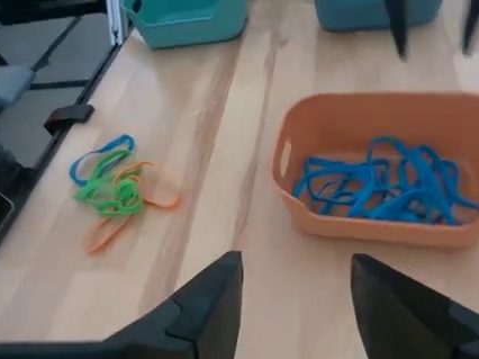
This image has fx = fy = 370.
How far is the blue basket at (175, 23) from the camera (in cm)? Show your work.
Real span: about 13.9 cm
Edge pixels: (134, 24), (244, 24)
Span in pixels = 244 - 134 = 110 px
Distance = focal length * real span / span in pixels = 370 * 13.9 / 110 = 46.8 cm
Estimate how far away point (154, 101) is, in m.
0.418
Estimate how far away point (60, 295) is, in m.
0.286
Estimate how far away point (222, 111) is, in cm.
38.5
